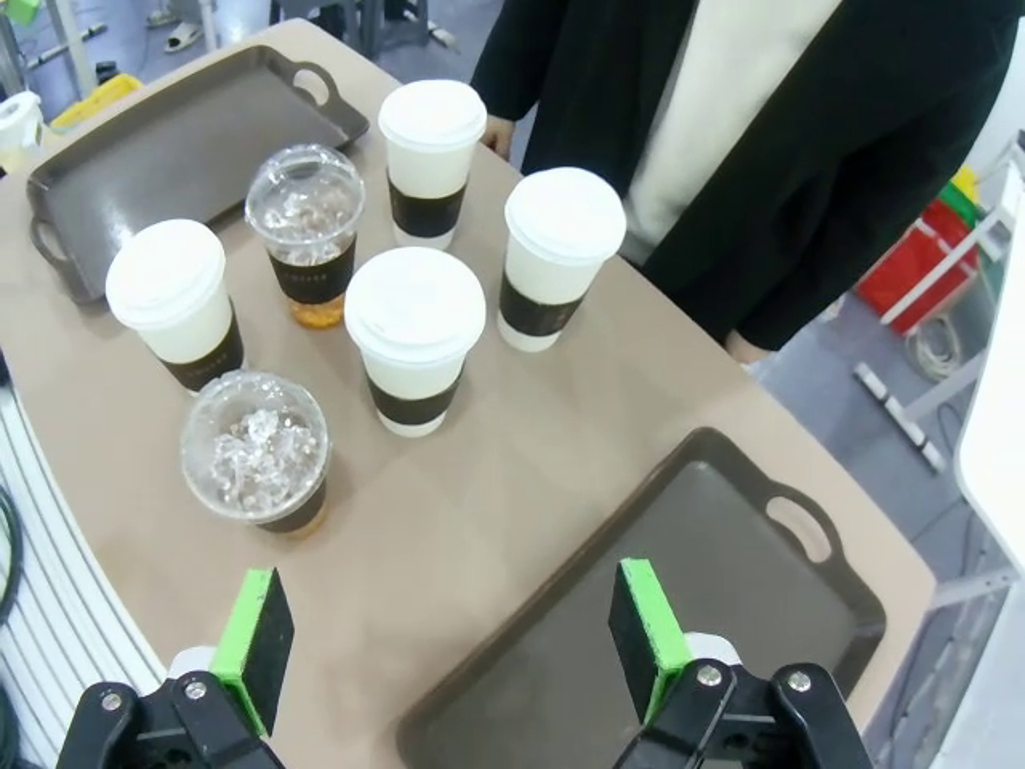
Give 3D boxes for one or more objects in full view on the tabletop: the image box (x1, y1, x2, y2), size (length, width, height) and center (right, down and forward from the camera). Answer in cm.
1. clear plastic iced cup: [181, 372, 332, 537]; [8.8, 8.4, 16.9]; [-15.9, 6.5, 36.7] cm

